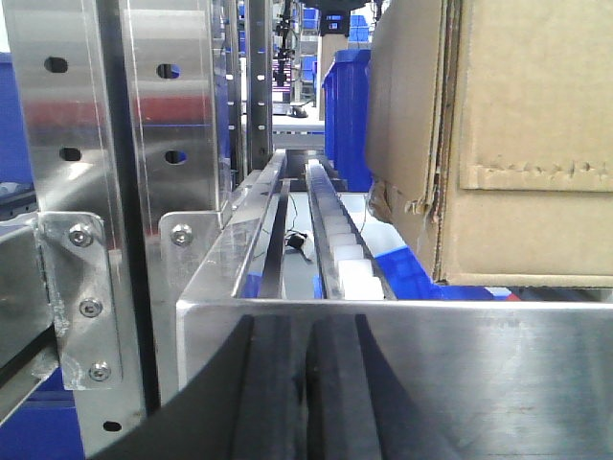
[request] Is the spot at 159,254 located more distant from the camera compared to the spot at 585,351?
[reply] Yes.
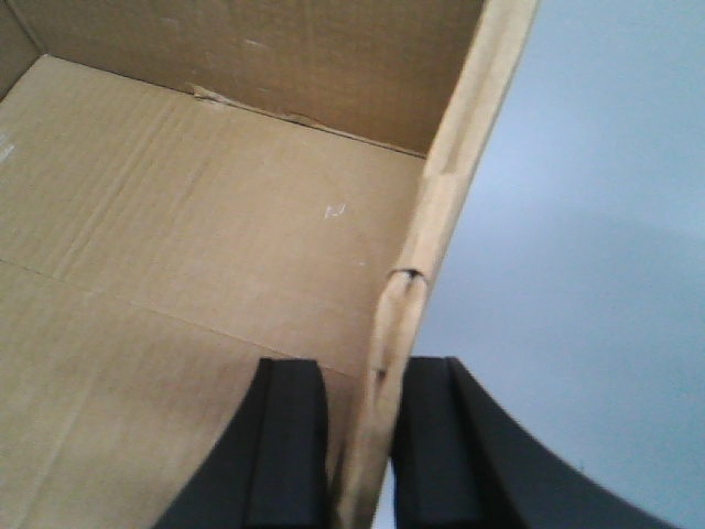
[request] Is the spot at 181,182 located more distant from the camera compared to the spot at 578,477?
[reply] Yes.
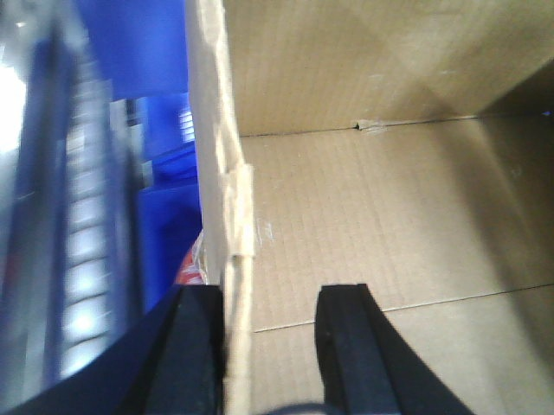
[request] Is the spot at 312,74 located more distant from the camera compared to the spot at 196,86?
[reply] Yes.
